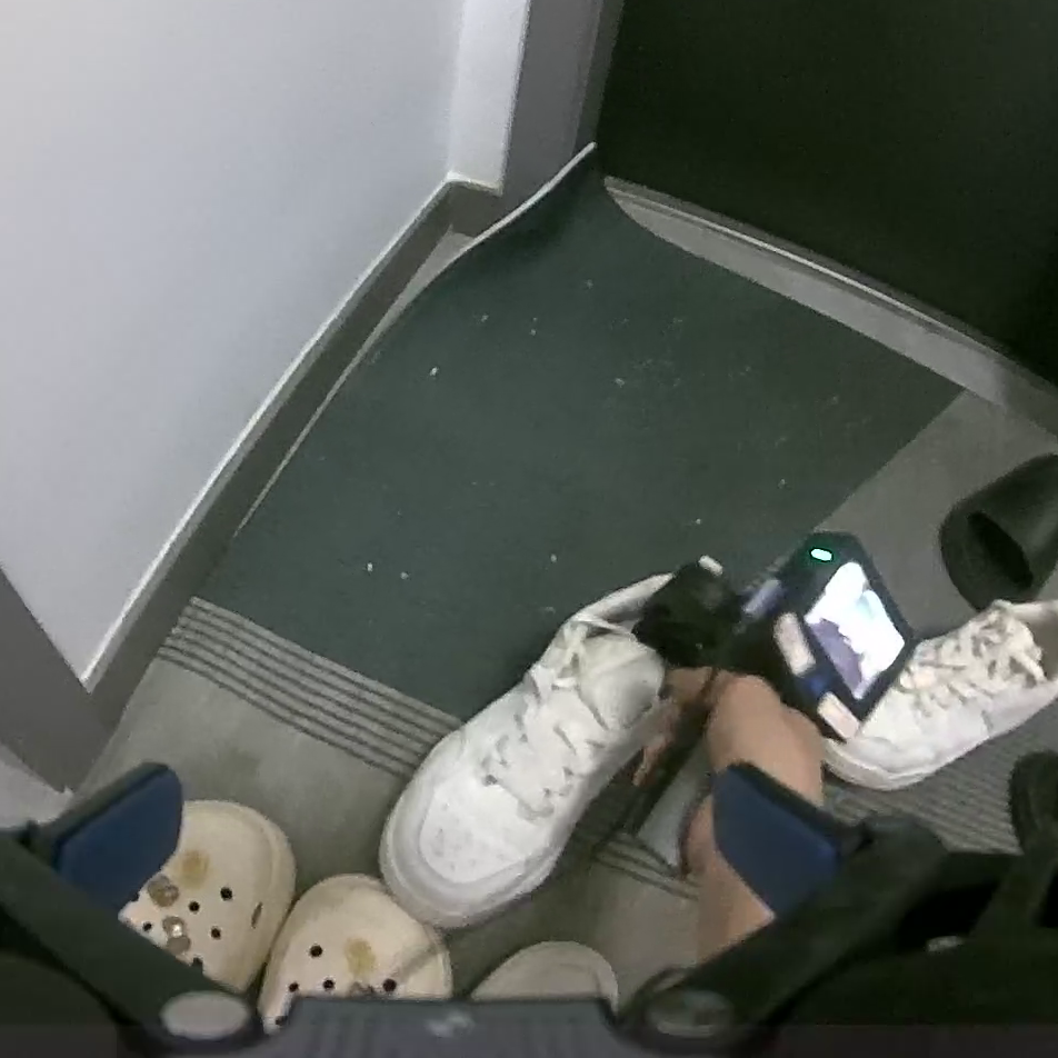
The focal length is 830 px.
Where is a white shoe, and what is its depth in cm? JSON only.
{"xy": [481, 822], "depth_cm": 46.0}
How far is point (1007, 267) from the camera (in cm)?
80.5
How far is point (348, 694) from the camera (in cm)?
58.5
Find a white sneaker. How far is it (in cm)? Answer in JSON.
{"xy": [981, 677], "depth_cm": 53.4}
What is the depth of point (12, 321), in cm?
32.2
